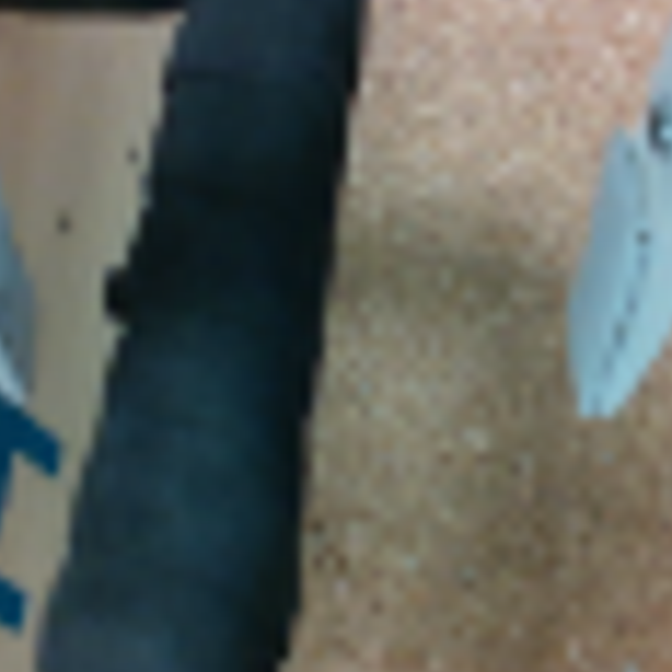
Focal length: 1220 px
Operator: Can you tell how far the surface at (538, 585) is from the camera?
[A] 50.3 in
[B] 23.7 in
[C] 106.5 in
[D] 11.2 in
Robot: D
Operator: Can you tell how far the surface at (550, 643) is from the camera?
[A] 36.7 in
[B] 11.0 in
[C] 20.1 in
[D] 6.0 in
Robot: B
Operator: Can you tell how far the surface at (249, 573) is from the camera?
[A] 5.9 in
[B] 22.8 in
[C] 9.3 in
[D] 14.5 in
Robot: A
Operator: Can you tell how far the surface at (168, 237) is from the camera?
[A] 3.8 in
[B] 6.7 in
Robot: B
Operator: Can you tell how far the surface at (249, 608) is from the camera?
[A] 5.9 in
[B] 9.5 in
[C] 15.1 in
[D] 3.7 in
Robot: A
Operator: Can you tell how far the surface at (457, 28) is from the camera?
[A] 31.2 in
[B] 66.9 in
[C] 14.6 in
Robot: C
